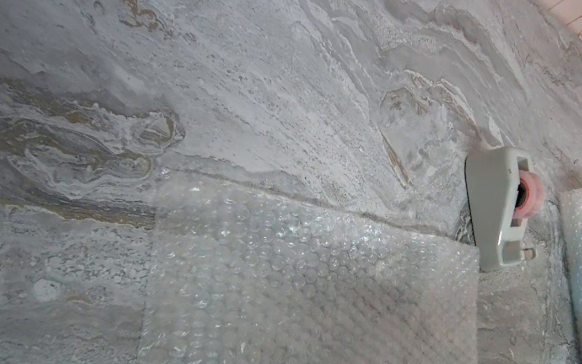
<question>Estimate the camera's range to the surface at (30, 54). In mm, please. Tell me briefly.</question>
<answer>The range from the camera to the surface at (30, 54) is 221 mm.</answer>
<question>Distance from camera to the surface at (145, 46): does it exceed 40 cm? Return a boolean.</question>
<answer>False</answer>
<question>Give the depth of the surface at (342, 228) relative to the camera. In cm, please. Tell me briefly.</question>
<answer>The camera sees the surface at (342, 228) at a depth of 28.1 cm.</answer>
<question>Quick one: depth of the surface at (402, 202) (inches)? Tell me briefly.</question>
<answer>The surface at (402, 202) has a depth from the camera of 12.8 in.</answer>
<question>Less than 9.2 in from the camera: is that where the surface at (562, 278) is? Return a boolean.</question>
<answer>False</answer>
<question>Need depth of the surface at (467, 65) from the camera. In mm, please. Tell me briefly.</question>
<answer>The range from the camera to the surface at (467, 65) is 421 mm.</answer>
